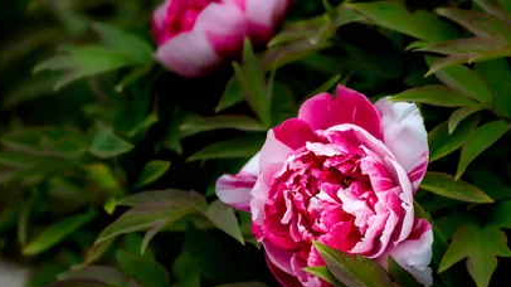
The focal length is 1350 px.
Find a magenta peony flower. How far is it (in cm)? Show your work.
Pixel: (337, 189)
Endpoints: (252, 227), (428, 149)
Size in the image = sqrt((428 - 252)^2 + (227 - 149)^2) = 193 px
Physical size ≈ 13.9 cm
Depth = focal length * physical size / size in the image = 1350 * 13.9 / 193 = 97.2 cm
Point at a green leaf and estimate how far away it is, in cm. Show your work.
Pixel: (152, 213)
Endpoints: (95, 243), (200, 195)
Size in the image = sqrt((200 - 95)^2 + (243 - 195)^2) = 115 px
Physical size ≈ 9.0 cm
Depth = focal length * physical size / size in the image = 1350 * 9.0 / 115 = 105.7 cm
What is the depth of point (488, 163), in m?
1.056
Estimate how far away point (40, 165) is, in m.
1.198
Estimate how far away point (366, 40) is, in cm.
113.1
